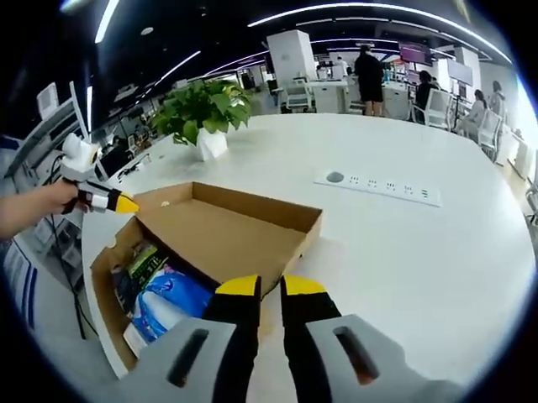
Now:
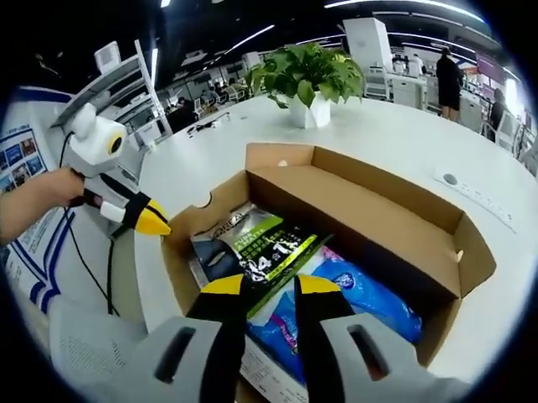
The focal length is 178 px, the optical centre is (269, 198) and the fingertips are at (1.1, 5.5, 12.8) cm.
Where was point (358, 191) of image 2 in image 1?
[221, 215]
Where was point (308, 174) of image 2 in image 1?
[181, 210]
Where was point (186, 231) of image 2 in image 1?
[106, 266]
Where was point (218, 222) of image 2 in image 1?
[126, 257]
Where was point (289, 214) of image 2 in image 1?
[159, 245]
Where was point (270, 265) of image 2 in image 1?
[144, 280]
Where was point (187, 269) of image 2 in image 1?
[111, 293]
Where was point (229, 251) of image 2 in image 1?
[127, 276]
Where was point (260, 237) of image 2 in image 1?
[142, 263]
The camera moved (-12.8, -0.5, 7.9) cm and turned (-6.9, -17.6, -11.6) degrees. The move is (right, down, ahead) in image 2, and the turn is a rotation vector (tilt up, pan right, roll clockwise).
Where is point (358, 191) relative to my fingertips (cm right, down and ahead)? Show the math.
In image 1: (221, 215)
Lens distortion: too large to triangulate
Depth ~ 24.3 cm
Right of the camera ~ 13.4 cm
Down from the camera ~ -1.1 cm
From the fingertips = (right, down, depth) - fingertips = (13.4, -1.1, 24.3) - (1.1, 5.5, 12.8) = (12.3, -6.6, 11.5) cm
Between the fingers? no
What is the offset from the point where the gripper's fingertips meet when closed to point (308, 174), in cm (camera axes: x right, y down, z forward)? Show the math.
In image 1: (181, 210)
Lens distortion: too large to triangulate
Depth ~ 27.3 cm
Right of the camera ~ 6.1 cm
Down from the camera ~ -3.8 cm
From the fingertips = (right, down, depth) - fingertips = (6.1, -3.8, 27.3) - (1.1, 5.5, 12.8) = (5.0, -9.3, 14.5) cm
Between the fingers? no
